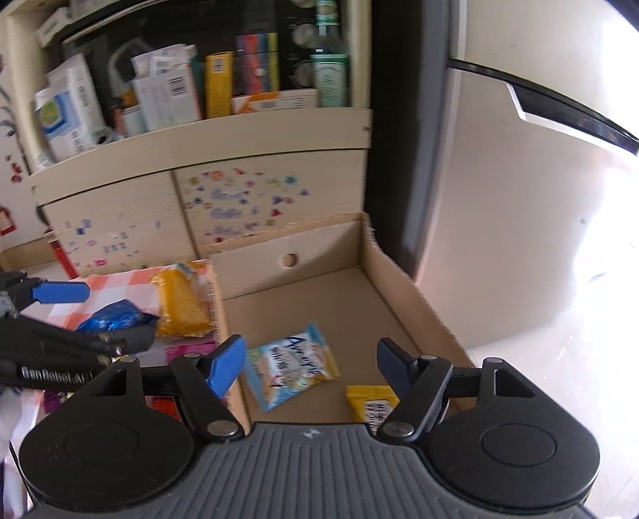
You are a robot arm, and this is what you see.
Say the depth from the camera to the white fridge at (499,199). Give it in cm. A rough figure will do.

33 cm.

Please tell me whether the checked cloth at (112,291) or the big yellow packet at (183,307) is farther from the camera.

The checked cloth.

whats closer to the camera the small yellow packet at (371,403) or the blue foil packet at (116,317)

The small yellow packet.

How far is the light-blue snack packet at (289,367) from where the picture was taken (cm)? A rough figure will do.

27 cm.

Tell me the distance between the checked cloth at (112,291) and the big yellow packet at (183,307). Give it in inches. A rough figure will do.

8 in.

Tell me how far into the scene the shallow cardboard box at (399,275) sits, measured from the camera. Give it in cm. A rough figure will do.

31 cm.

